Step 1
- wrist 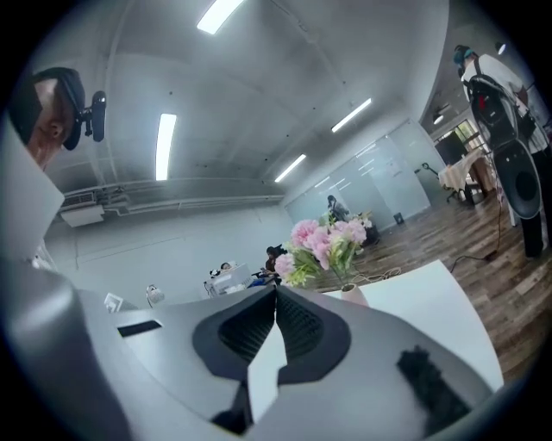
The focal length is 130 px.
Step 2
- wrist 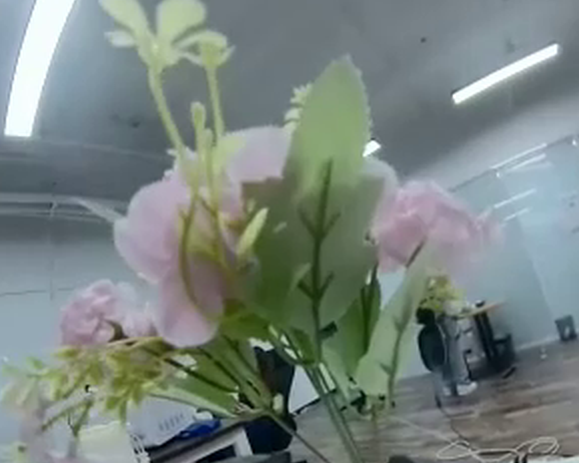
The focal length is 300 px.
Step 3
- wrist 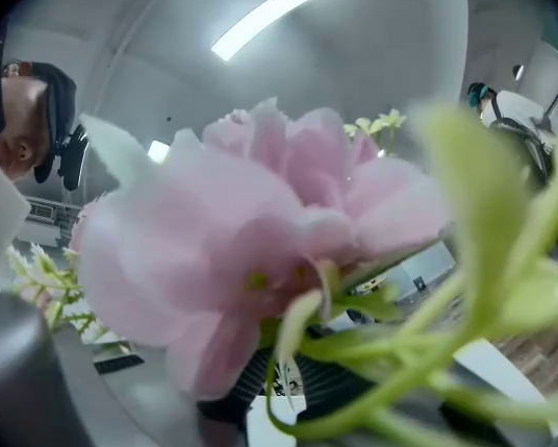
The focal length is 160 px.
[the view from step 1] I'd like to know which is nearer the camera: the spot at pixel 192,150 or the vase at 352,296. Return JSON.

{"estimate": "vase at 352,296"}

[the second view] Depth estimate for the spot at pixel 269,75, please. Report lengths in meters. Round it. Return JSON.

{"estimate_m": 3.4}

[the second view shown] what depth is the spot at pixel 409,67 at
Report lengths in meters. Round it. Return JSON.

{"estimate_m": 3.5}

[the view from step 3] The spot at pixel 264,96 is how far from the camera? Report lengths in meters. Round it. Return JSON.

{"estimate_m": 2.2}

